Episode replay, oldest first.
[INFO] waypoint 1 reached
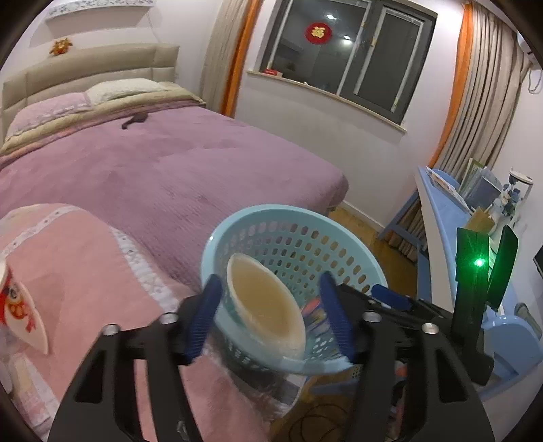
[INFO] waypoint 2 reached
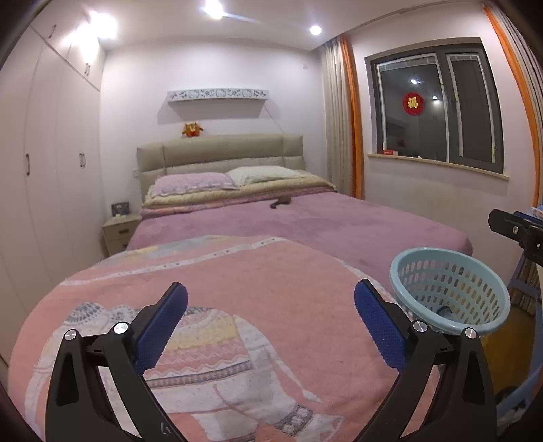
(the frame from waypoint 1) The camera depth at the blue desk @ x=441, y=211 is 59 centimeters.
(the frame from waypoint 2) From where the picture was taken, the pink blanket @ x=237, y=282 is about 28 centimeters away.
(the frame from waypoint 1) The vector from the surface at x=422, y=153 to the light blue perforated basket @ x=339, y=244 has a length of 149 centimeters.
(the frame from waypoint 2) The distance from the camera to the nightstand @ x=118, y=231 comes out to 159 centimeters.
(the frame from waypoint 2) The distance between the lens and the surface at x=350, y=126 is 212 centimeters.
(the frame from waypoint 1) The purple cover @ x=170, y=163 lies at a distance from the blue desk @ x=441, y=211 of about 102 centimeters.
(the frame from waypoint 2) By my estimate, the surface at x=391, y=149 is 190 centimeters from the camera.
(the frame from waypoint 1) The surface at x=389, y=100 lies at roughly 128 centimeters from the camera.
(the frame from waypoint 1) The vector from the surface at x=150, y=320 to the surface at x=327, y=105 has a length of 185 centimeters.
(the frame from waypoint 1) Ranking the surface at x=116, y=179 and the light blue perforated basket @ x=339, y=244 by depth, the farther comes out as the surface at x=116, y=179.
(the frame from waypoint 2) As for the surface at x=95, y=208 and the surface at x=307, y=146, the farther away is the surface at x=307, y=146.
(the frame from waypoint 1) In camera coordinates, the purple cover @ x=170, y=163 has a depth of 68 centimeters.
